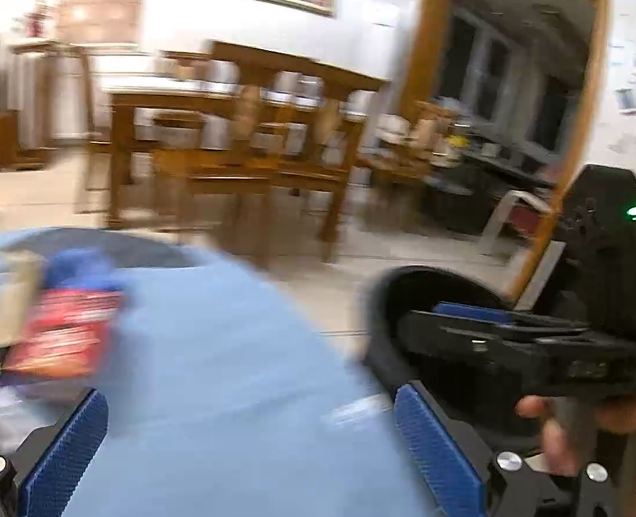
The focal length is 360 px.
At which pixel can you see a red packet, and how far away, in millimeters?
[64, 343], 189 millimeters

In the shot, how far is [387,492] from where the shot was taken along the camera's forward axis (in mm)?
197

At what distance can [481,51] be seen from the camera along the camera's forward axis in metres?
3.62

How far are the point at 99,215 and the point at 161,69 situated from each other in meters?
1.67

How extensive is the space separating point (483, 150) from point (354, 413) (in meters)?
3.78

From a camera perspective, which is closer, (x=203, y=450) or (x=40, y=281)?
(x=203, y=450)

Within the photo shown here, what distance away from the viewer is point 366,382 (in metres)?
0.28

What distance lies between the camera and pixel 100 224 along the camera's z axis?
1.74m

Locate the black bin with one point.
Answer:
(409,303)

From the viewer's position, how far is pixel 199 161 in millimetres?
1401

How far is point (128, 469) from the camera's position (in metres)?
0.16

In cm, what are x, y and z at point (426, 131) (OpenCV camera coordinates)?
(87.2, -98.5, 259.9)

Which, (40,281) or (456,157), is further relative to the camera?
(456,157)

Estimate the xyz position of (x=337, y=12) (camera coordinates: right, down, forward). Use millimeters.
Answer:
(318, -2458, 2998)

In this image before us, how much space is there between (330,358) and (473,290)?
0.904ft

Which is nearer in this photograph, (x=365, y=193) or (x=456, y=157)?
(x=456, y=157)

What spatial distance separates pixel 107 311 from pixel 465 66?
183.18 inches

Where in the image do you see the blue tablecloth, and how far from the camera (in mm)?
[237,513], 163 mm

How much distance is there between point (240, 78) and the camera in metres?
1.20

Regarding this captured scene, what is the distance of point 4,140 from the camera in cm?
203.4
